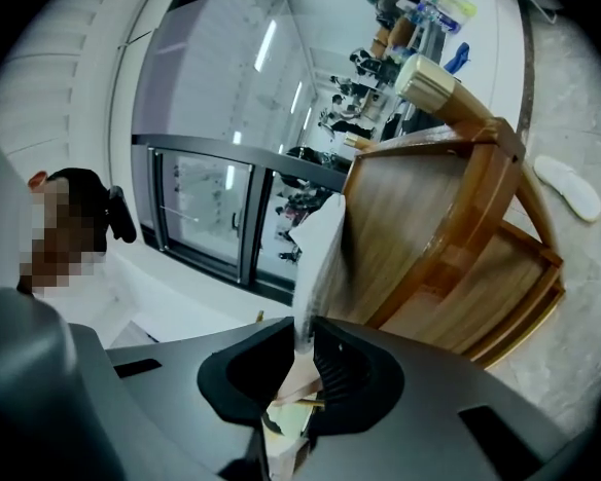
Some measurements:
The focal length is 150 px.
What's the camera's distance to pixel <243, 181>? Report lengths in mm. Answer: About 772 mm.
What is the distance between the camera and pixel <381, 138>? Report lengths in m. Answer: About 0.742 m.
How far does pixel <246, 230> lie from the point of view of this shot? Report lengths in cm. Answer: About 89.0 cm.
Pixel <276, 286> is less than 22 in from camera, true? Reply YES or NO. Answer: NO.
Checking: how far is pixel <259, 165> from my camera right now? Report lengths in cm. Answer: About 69.4 cm.
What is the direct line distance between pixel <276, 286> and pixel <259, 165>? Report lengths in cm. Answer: About 87.2 cm.
